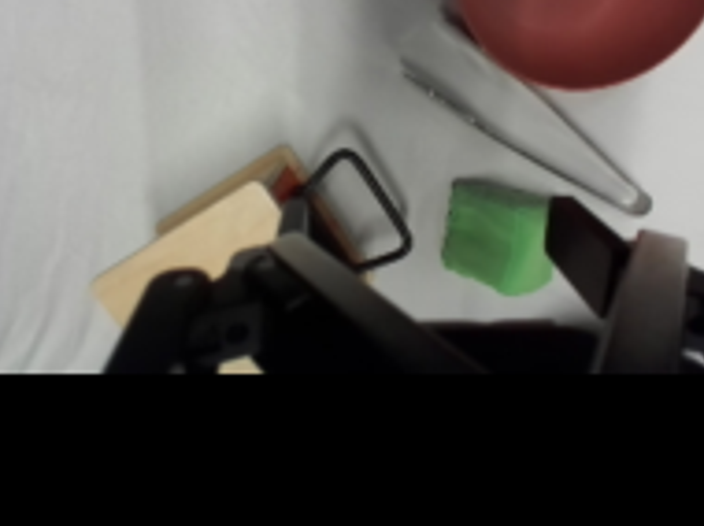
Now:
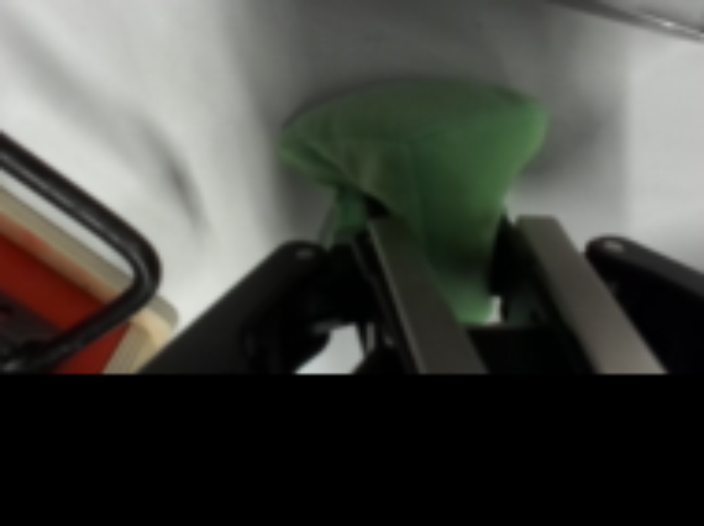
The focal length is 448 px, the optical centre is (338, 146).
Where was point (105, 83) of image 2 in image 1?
[386, 165]
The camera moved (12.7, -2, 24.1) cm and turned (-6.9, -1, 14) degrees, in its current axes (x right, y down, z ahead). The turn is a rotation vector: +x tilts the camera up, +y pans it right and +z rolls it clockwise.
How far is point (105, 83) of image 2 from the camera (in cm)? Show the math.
Same point in image 1: (386, 165)
Lens distortion: small
With the camera's turn undone = (386, 165) rotated by (6.9, 1, -14) degrees = (391, 98)
Parallax in x = 391 - 105 = 286 px
Pixels from centre = 391 - 338 = 53 px
Depth = (focal length × move right - pixels from centre × move ahead) / parallax = (448 × 12.7 - 53 × 24.1) / 286 = (5689.6 - 1277.3) / 286 = 4412.3 / 286 = 15.4 cm
